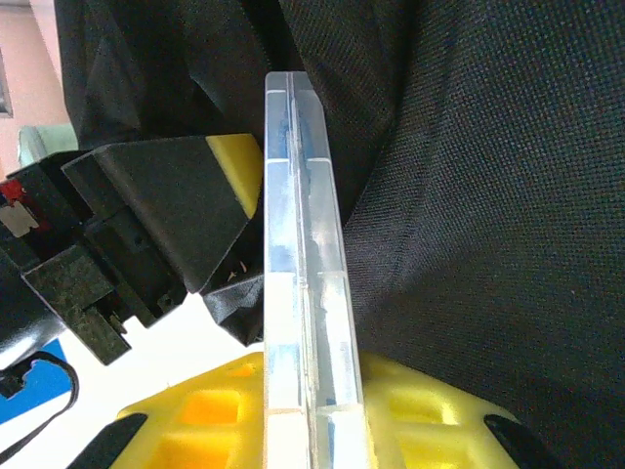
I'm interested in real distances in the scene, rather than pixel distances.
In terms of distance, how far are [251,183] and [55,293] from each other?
7.8cm

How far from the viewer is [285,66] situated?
142 mm

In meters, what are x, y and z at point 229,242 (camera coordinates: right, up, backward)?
(-0.032, -0.003, -0.152)

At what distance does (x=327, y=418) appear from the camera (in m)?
0.061

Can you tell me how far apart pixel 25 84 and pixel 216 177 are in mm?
689

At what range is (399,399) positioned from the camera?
0.229ft

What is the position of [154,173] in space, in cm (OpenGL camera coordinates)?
(-5.4, 2.1, -13.2)

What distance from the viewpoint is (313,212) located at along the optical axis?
8.9cm

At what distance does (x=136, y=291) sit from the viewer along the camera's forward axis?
0.138 metres

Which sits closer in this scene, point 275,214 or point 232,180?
point 275,214

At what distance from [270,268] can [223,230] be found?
0.077m

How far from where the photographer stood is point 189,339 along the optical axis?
50.3 centimetres

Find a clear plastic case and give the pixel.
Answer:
(303,275)

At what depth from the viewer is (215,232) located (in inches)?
5.82

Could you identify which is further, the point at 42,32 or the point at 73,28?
the point at 42,32

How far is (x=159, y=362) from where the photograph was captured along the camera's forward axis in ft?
2.298

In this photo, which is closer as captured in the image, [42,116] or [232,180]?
[232,180]

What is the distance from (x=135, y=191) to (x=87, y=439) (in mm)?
689
